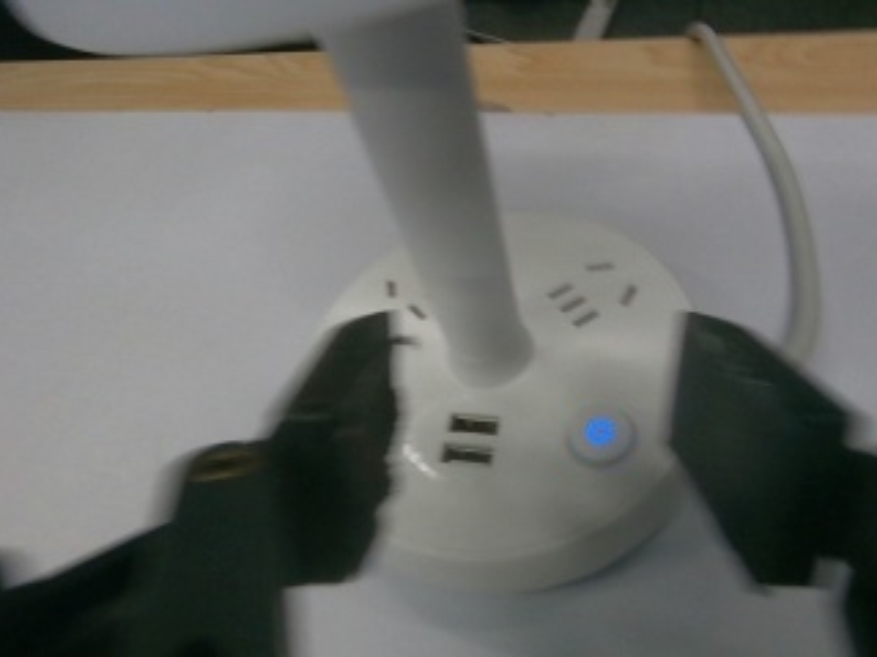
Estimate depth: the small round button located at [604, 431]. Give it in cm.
Roughly 14.8 cm.
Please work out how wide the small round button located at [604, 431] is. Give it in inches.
Roughly 0.6 in.
